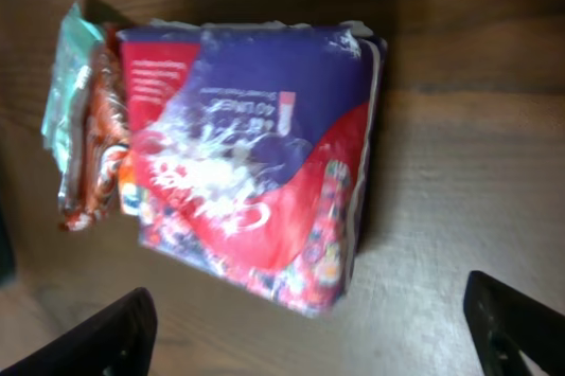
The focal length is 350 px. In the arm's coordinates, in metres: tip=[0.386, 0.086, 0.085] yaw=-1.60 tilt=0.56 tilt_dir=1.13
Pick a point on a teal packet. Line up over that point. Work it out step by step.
Teal packet: at (82, 35)
Where the gripper would land: (394, 217)
Offset right in the picture ~ -0.217 m
Offset up in the picture ~ 0.105 m
Picture right, in the arm's axes = (cos(yaw), sin(yaw)) = (cos(-1.60), sin(-1.60)) = (-0.029, -1.000)
Picture up, in the arm's axes = (-sin(yaw), cos(yaw)) = (1.000, -0.029)
Move = offset right * picture right + offset up * picture up = -0.217 * (-0.029, -1.000) + 0.105 * (1.000, -0.029) = (0.111, 0.214) m
Goal = tip + move = (0.386, 0.086) + (0.111, 0.214) = (0.497, 0.300) m
Distance to move = sqrt(0.111**2 + 0.214**2) = 0.241 m
Already lined up (within 0.02 m)? 0.241 >= 0.02, so no
